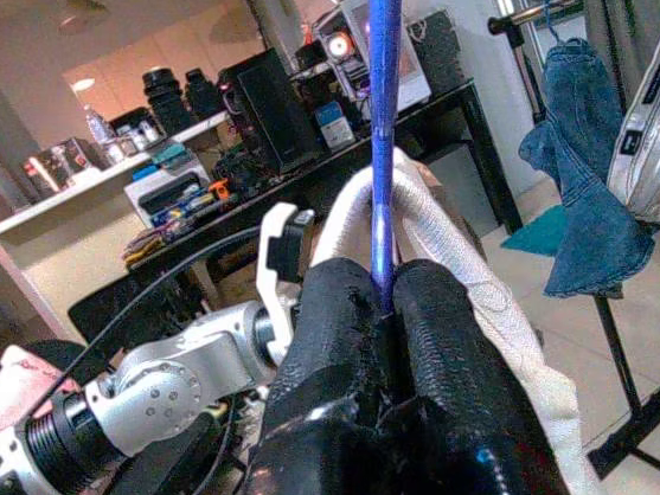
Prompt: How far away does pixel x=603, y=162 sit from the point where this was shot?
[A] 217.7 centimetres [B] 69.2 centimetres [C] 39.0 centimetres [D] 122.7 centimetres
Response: B

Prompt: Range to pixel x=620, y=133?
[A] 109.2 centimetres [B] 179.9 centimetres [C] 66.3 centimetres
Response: C

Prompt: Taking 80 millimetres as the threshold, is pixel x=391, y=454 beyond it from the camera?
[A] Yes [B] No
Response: B

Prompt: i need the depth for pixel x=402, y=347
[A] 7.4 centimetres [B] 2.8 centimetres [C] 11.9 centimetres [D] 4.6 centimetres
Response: A

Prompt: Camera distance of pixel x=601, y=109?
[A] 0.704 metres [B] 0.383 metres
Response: A

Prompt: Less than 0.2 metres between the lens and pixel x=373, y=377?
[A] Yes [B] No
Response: A

